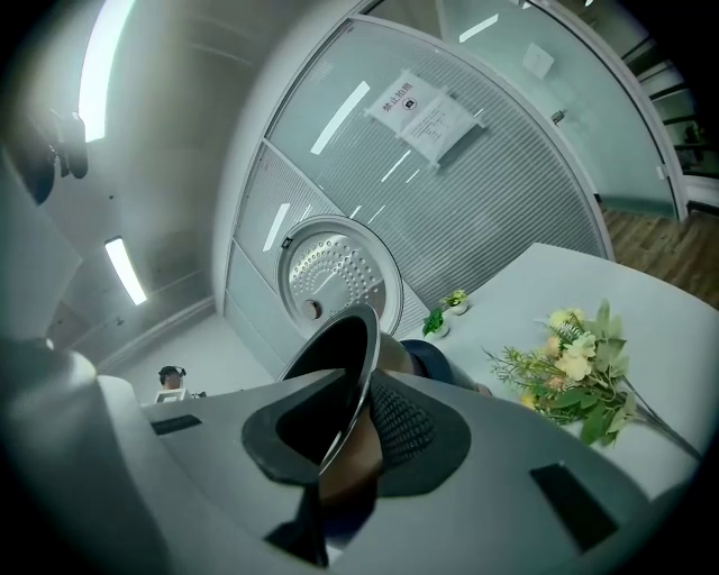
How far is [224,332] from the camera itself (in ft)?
9.230

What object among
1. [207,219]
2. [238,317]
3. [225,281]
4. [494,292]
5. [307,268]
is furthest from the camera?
[238,317]

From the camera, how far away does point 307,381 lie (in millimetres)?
86

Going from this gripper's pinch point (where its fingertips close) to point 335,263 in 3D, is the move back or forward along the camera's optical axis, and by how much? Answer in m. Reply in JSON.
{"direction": "forward", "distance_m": 0.187}

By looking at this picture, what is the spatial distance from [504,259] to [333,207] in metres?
1.001

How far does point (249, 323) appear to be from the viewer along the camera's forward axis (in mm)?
2326

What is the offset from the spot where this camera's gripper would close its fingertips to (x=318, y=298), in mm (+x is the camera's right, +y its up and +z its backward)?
(-69, 30, -223)

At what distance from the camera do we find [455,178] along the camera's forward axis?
65.6cm

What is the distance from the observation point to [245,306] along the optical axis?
213.4 centimetres

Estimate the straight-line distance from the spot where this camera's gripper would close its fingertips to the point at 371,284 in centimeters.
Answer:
18.2

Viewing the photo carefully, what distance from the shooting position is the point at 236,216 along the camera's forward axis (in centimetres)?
143.4

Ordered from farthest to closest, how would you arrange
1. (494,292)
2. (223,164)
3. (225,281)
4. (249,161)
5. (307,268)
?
(225,281), (223,164), (249,161), (494,292), (307,268)

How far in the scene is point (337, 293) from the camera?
30.9 centimetres

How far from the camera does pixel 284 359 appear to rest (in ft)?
7.290

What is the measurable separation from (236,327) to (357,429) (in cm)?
356.1

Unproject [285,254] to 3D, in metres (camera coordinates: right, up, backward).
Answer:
(-0.142, 0.064, -0.321)

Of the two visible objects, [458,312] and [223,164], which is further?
[223,164]

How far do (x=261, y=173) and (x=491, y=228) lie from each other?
5.341 feet

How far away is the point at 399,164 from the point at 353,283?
2.577ft

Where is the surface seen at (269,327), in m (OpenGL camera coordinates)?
(-1.141, -0.533, -2.028)

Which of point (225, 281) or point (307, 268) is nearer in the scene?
point (307, 268)

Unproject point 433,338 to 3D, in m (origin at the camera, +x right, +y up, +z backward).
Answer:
(0.270, -0.186, -0.561)

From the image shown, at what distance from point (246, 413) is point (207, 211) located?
270.3 cm

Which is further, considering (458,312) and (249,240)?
(249,240)

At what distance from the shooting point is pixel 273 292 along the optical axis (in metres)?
1.642

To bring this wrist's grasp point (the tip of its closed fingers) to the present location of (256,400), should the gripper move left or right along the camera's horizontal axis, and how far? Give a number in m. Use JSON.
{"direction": "left", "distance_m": 0.038}

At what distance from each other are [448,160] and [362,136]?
1.531ft
